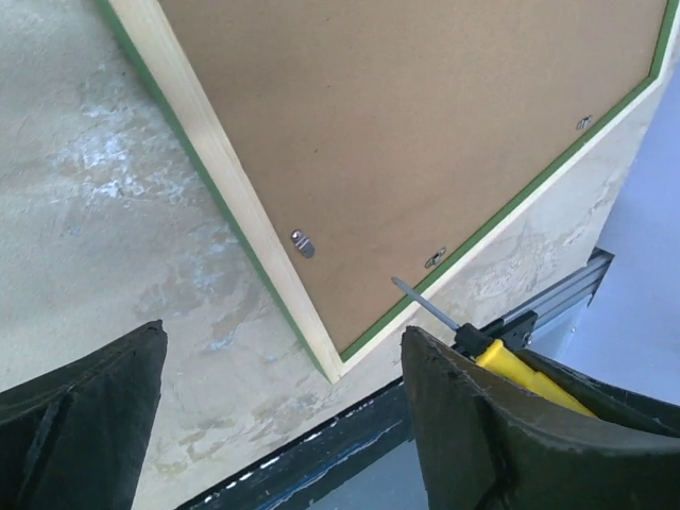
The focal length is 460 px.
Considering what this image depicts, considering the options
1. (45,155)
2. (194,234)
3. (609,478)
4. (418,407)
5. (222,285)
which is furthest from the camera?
(222,285)

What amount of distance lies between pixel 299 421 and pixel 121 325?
196mm

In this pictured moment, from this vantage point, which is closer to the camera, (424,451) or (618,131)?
(424,451)

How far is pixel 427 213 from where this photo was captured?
1.069 feet

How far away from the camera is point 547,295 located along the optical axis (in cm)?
62.2

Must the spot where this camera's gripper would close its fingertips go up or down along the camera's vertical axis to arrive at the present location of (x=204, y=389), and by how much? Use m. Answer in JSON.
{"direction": "down", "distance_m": 0.059}

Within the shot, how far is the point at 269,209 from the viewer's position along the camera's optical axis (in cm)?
23.4

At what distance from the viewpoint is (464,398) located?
0.093 metres

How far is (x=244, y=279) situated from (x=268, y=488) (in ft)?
0.776

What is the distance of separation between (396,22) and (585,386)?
0.199 meters

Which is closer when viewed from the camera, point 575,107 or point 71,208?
point 71,208

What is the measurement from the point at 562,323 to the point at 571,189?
30.1 centimetres

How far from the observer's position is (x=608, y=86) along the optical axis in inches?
16.36

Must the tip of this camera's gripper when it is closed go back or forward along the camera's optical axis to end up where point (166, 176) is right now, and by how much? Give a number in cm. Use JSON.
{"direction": "forward", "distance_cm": 5.4}

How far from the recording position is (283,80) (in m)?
0.204

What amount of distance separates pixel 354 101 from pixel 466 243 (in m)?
0.186

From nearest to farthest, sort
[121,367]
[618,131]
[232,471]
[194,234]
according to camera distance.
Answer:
1. [121,367]
2. [194,234]
3. [232,471]
4. [618,131]

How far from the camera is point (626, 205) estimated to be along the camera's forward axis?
2.208 ft

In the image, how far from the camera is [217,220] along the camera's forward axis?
0.229 m

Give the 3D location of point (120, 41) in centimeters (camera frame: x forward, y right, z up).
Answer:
(16.1, -8.0, 7.8)

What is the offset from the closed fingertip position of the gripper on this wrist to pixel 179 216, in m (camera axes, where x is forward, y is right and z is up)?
(0.067, -0.059, 0.044)

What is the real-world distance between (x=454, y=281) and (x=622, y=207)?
401 mm

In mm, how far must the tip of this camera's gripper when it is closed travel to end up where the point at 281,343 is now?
167

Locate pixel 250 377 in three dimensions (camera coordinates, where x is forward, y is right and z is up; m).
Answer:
(0.305, -0.061, -0.083)

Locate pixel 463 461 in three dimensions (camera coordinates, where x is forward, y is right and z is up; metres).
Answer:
(0.093, 0.025, -0.042)

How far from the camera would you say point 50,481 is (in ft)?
0.248

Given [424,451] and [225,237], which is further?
[225,237]
